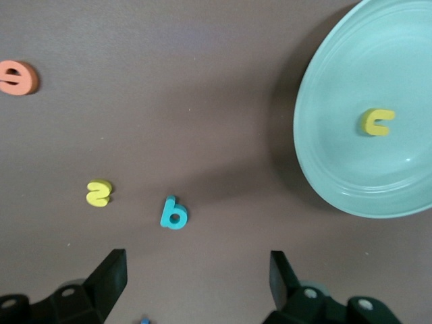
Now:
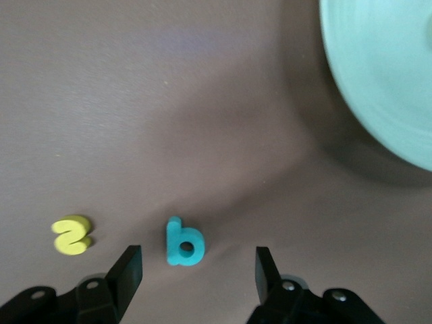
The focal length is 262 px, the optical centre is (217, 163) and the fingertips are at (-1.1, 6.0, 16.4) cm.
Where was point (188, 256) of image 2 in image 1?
[175, 223]
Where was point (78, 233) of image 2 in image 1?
[104, 192]
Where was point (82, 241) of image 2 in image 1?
[105, 198]
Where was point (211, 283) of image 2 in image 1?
[185, 243]
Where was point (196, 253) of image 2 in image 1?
[181, 222]
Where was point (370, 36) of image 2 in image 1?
[324, 116]
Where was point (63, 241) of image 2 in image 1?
[93, 196]
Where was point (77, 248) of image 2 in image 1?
[101, 202]
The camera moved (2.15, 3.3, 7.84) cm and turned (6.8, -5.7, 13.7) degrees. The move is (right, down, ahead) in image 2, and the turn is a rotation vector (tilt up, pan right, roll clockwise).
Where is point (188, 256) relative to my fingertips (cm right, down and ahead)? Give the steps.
Same point in image 1: (175, 223)
Lens distortion: small
With the camera's turn undone = (175, 223) rotated by (-6.8, 5.7, -13.7) degrees = (220, 261)
Disparity in x = 220 − 188 = 32 px
Pixels from centre = 220 − 217 = 3 px
Depth = (focal length × move right − pixels from centre × move ahead) / disparity = (262 × 2.15 − 3 × 7.84) / 32 = (563.3 − 23.52) / 32 = 539.78 / 32 = 16.9 cm
Right of the camera = (x − centre x) × depth / focal length = (188 − 217) × 16.9 / 262 = -1.9 cm
Down from the camera = (y − centre y) × depth / focal length = (256 − 163) × 16.9 / 262 = 6.0 cm
From the fingertips = (right, down, depth) − fingertips = (-1.9, 6.0, 16.9) − (-1.1, 6.0, 16.4) = (-0.8, 0.0, 0.5) cm
Between the fingers? maybe
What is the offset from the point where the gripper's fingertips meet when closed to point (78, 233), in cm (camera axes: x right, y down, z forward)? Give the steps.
Same point in image 1: (104, 192)
Lens distortion: small
With the camera's turn undone = (104, 192) rotated by (-6.8, 5.7, -13.7) degrees = (145, 245)
Disparity in x = 145 − 78 = 67 px
Pixels from centre = 145 − 217 = -72 px
Depth = (focal length × move right − pixels from centre × move ahead) / disparity = (262 × 2.15 − (-72) × 7.84) / 67 = (563.3 − (-564.48)) / 67 = 1127.78 / 67 = 16.8 cm
Right of the camera ≈ -9.0 cm
Down from the camera ≈ 4.6 cm
From the fingertips = (right, down, depth) − fingertips = (-9.0, 4.6, 16.8) − (-1.1, 6.0, 16.4) = (-7.9, -1.4, 0.4) cm
Between the fingers? no
